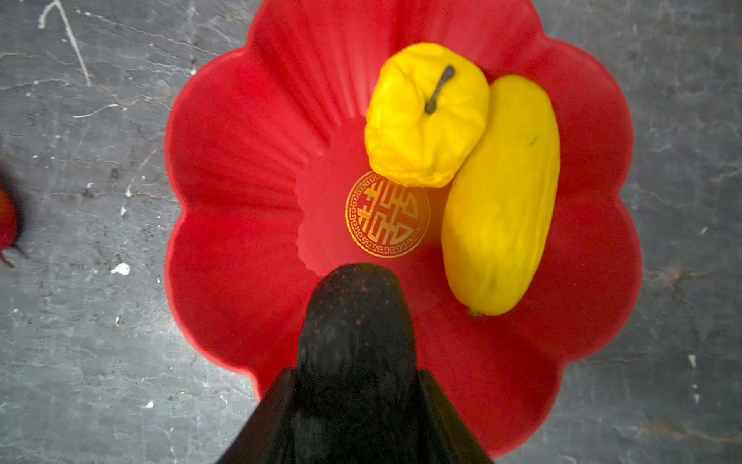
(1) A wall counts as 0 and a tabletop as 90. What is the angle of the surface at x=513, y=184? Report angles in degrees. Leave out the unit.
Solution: 87
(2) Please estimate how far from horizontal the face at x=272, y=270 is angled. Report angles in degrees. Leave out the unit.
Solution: 34
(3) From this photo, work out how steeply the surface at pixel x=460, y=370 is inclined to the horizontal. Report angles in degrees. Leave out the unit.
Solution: 46
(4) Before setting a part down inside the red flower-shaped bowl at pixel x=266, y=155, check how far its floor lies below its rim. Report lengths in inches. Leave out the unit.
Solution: 1.8
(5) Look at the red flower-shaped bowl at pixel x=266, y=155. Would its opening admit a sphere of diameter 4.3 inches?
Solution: yes
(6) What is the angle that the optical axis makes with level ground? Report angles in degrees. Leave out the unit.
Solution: 87
